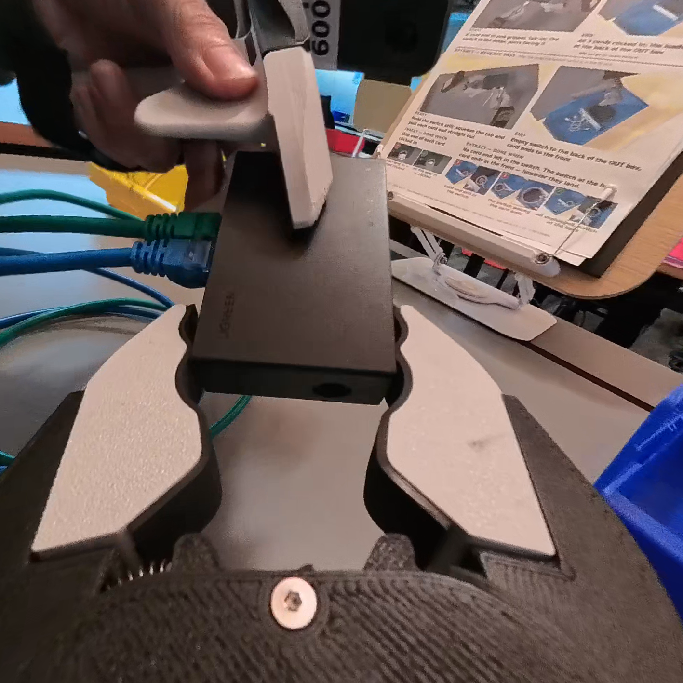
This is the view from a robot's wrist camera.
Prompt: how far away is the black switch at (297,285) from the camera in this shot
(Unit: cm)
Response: 11.1

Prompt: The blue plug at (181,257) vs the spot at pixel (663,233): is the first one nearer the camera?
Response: yes

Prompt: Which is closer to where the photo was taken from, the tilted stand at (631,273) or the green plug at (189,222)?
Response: green plug

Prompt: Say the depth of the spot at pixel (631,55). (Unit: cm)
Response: 42.3

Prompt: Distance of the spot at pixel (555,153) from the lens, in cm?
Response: 43.2

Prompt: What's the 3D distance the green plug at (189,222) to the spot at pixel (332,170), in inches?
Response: 2.1

